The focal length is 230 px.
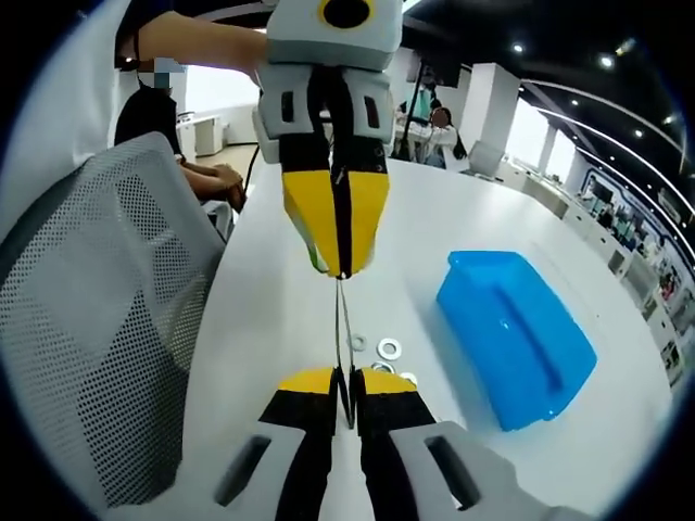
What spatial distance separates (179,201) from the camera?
180 mm

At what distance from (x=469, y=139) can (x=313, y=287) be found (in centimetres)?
447.3

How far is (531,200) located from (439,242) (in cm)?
89.0

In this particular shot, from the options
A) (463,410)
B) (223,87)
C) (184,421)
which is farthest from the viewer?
(223,87)

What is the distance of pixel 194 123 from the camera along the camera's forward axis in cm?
241.1

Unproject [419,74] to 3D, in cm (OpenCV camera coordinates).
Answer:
(55.8, -152.0, 128.7)

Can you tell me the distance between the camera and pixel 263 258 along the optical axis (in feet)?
0.759

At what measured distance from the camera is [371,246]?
0.102 metres

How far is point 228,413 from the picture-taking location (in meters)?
0.110

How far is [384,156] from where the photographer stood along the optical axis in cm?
10.5

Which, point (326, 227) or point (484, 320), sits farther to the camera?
point (484, 320)

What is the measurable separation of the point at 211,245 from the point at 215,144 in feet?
13.302

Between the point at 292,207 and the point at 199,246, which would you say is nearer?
the point at 292,207

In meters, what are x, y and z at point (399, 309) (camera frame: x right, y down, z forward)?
(0.045, 0.041, 0.205)

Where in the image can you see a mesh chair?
(109, 282)

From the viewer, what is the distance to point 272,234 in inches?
10.49

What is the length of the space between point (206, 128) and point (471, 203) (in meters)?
4.016

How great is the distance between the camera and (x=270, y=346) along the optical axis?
15.6 centimetres
